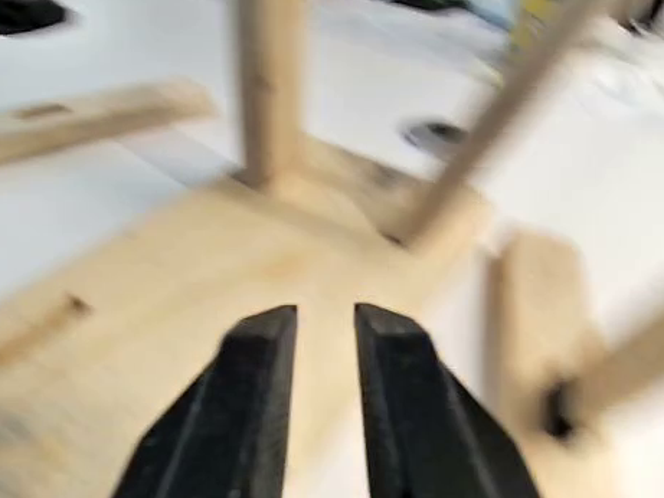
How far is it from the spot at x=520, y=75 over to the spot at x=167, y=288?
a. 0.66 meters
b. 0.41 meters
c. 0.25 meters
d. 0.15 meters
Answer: d. 0.15 meters
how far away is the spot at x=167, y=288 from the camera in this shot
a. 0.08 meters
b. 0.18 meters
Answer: b. 0.18 meters
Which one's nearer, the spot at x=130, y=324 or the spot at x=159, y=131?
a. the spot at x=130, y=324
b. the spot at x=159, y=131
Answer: a. the spot at x=130, y=324
